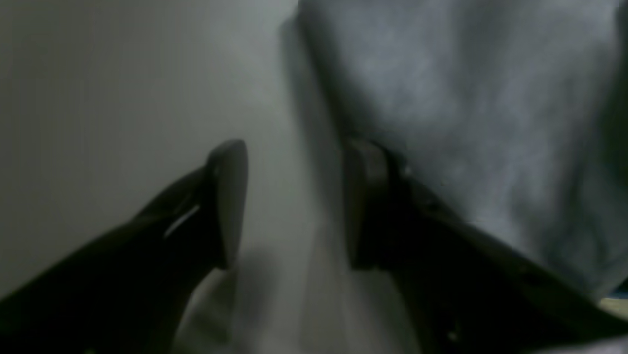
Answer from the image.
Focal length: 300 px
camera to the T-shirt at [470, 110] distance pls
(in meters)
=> The T-shirt at [470, 110] sits about 0.167 meters away.
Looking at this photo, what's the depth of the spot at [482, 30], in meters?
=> Approximately 0.170 meters.
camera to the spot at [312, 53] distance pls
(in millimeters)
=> The depth is 158 millimeters.
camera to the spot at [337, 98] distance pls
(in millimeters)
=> Roughly 158 millimeters.
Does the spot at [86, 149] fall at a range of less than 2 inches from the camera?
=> no
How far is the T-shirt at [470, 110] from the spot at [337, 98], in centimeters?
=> Approximately 7.4 centimeters.
